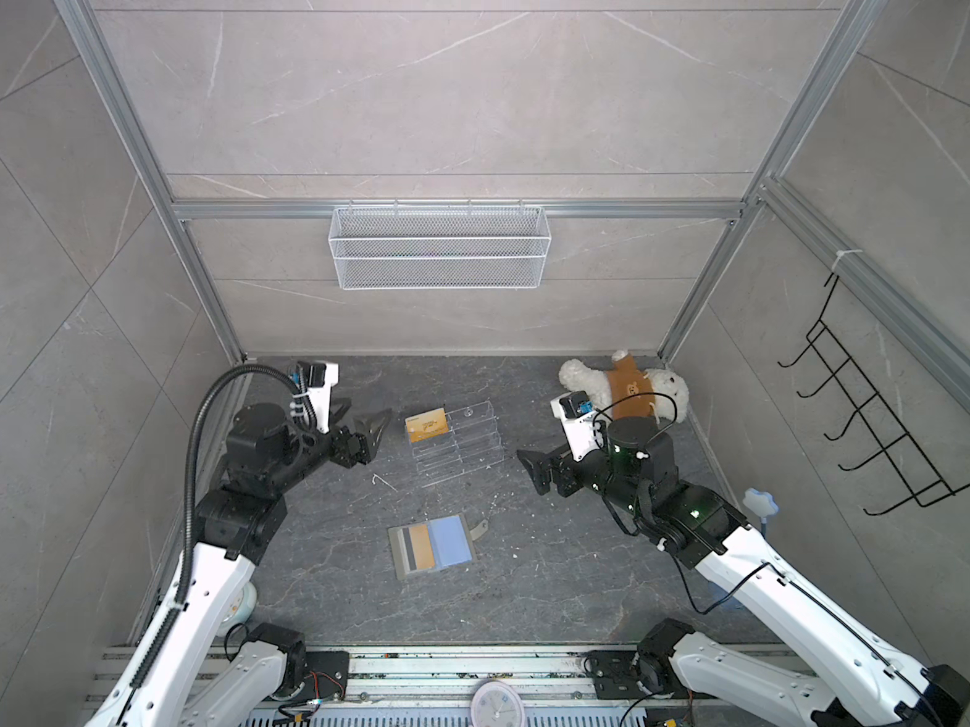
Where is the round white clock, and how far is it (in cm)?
(497, 708), 70.2 cm
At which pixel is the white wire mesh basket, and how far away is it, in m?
(388, 253), 0.900 m
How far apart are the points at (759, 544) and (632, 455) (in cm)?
15.2
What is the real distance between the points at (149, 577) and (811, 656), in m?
1.05
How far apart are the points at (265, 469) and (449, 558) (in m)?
0.49
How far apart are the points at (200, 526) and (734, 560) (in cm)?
55.9
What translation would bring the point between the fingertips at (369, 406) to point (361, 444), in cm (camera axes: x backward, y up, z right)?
8.7, -4.7, 0.1
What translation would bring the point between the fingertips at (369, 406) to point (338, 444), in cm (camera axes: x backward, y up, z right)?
9.1, -4.8, -2.8
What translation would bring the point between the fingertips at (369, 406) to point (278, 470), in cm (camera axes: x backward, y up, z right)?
14.3, -7.3, -8.9
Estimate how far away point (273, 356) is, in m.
1.26
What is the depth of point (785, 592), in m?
0.44
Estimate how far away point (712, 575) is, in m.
0.49
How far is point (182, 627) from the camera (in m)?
0.42
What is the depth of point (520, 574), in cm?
86.2
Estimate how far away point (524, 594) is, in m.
0.84
